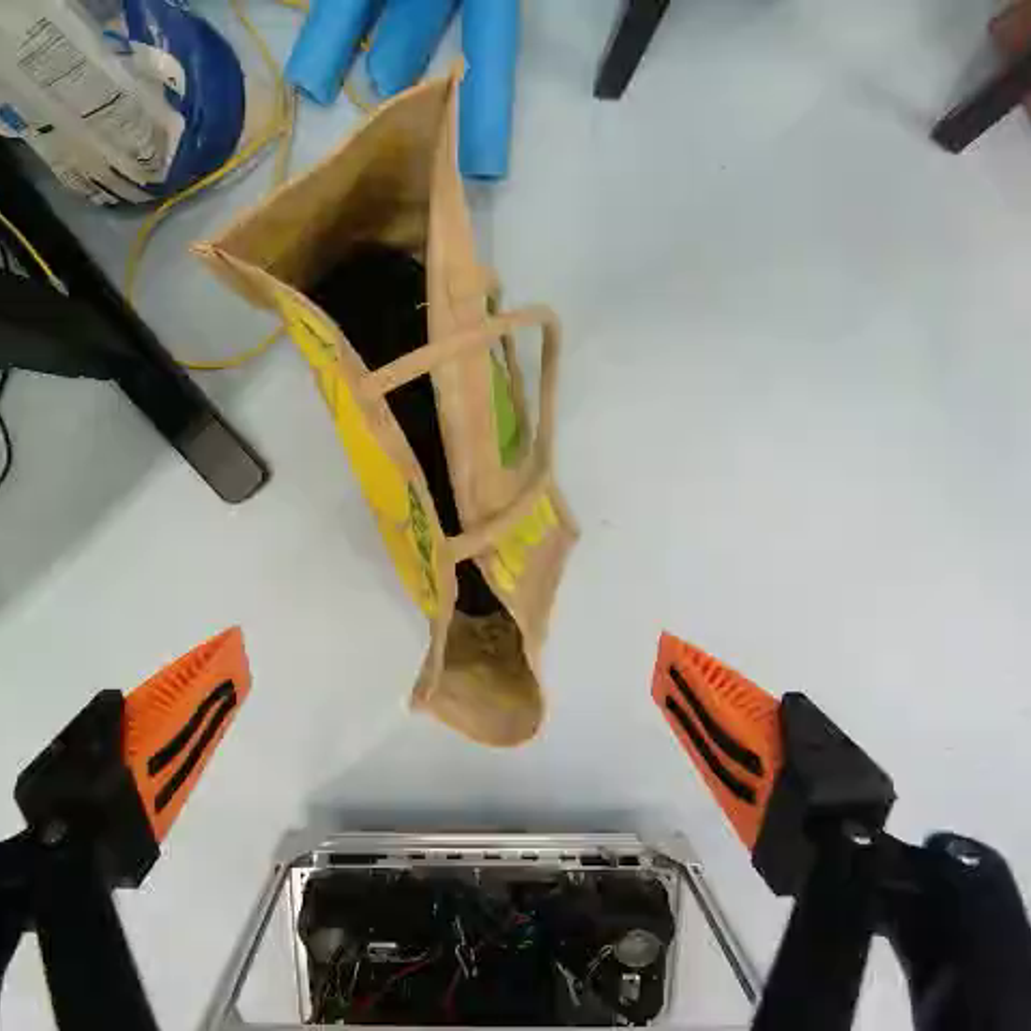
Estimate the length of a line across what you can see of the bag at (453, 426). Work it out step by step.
Actual size ≈ 39.2 cm
Edge pixels: (325, 159), (546, 620)
Size in pixels = √((546 − 325)² + (620 − 159)²) = 511 px
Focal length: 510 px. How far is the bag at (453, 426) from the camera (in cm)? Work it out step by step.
Distance = focal length × actual size / size in pixels = 510 × 39.2 / 511 = 39.1 cm
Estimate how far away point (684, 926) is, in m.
0.77
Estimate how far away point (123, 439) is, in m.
0.69
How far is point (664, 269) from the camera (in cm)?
64.0
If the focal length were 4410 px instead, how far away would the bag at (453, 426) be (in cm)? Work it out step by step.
Distance = focal length × actual size / size in pixels = 4410 × 39.2 / 511 = 338.3 cm
